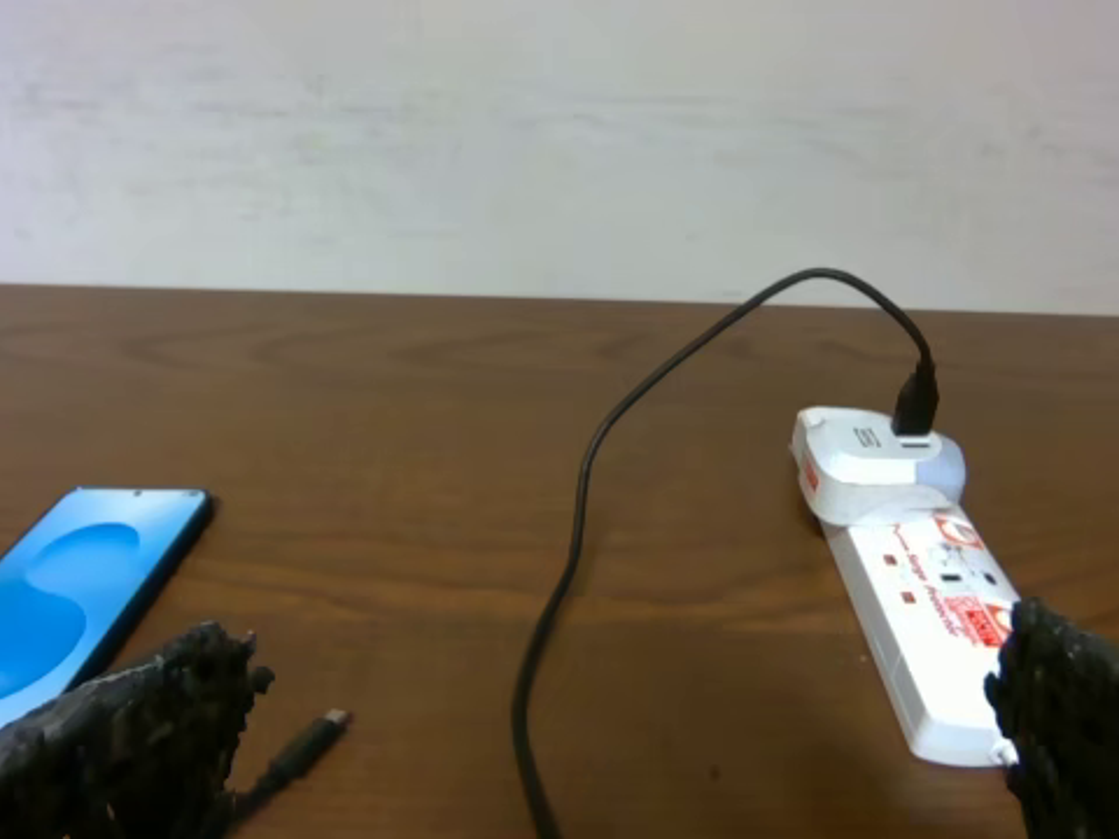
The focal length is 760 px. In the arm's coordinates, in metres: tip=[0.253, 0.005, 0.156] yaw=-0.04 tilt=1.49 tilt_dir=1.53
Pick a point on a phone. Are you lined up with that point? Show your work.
Phone: pixel (29, 637)
Where the gripper would land if lowered straight down: below the picture
Offset right in the picture ~ -0.228 m
Offset up in the picture ~ 0.149 m
Picture right, in the arm's axes = (cos(yaw), sin(yaw)) = (cos(-0.04), sin(-0.04)) = (0.999, -0.040)
Picture up, in the arm's axes = (-sin(yaw), cos(yaw)) = (0.040, 0.999)
Move = offset right * picture right + offset up * picture up = -0.228 * (0.999, -0.040) + 0.149 * (0.040, 0.999) = (-0.222, 0.158) m
Goal = tip + move = (0.253, 0.005) + (-0.222, 0.158) = (0.031, 0.163) m
Distance to move = sqrt((-0.222)**2 + 0.158**2) = 0.272 m
Lined up (within 0.02 m)? 0.272 >= 0.02, so no
